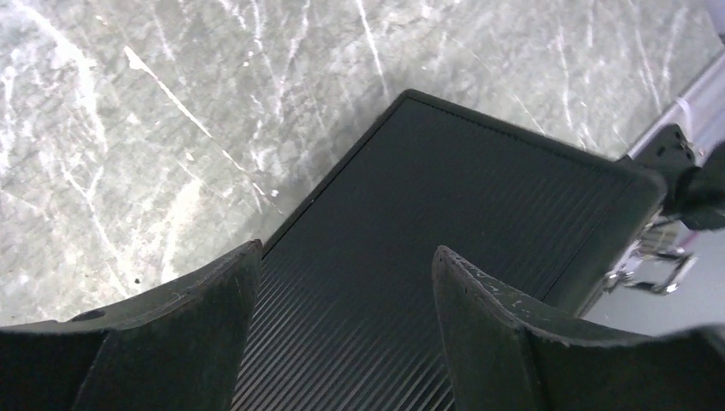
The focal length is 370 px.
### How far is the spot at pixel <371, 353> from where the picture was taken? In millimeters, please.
220 mm

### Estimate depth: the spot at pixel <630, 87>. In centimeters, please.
46.7 cm

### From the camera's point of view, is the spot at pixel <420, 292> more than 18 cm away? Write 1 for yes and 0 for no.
1

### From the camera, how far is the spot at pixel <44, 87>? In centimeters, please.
29.8 cm

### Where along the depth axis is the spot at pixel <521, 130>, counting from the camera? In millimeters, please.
259 mm

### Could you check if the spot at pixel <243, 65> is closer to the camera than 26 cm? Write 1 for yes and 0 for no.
0

